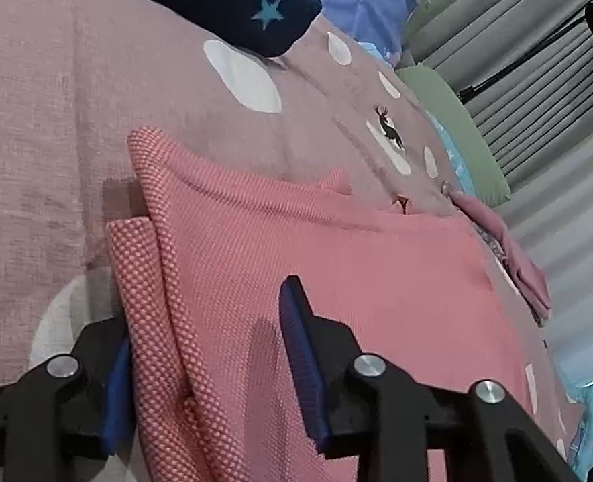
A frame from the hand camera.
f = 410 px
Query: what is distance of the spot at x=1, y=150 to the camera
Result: 9.3cm
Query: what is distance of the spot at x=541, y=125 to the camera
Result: 117.5cm
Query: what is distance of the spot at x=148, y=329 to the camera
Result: 9.5cm
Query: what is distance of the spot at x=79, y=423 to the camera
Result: 6.4cm
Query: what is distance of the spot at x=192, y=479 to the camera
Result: 8.8cm
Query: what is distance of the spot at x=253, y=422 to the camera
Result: 10.8cm
